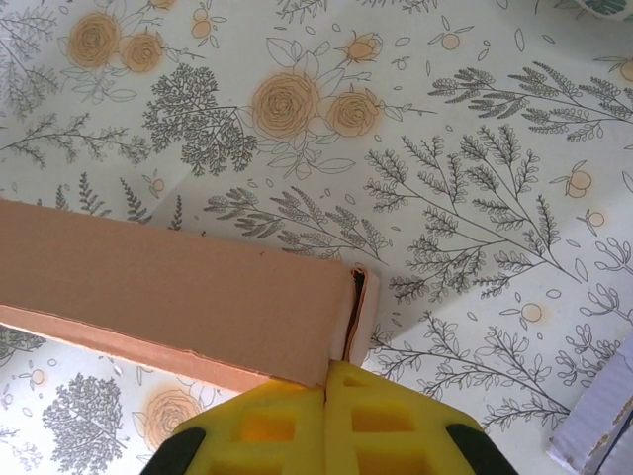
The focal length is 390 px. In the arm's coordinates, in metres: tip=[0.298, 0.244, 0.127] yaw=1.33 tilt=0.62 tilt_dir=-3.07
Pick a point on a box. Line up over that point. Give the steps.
Box: at (168, 287)
Going straight down, the gripper lands at: (368, 335)
Offset right in the picture ≈ -0.044 m
Offset up in the picture ≈ 0.024 m
Picture right, in the arm's axes = (cos(yaw), sin(yaw)) = (cos(1.33), sin(1.33)) = (0.238, 0.971)
Picture up, in the arm's axes = (-sin(yaw), cos(yaw)) = (-0.971, 0.238)
Move = offset right × picture right + offset up × picture up = -0.044 × (0.238, 0.971) + 0.024 × (-0.971, 0.238) = (-0.034, -0.037) m
Target = tip + move = (0.298, 0.244) + (-0.034, -0.037) = (0.264, 0.207) m
Distance to move = √((-0.034)² + (-0.037)²) = 0.050 m
Lined up before the move (within 0.02 m)? 0.050 ≥ 0.02, so no
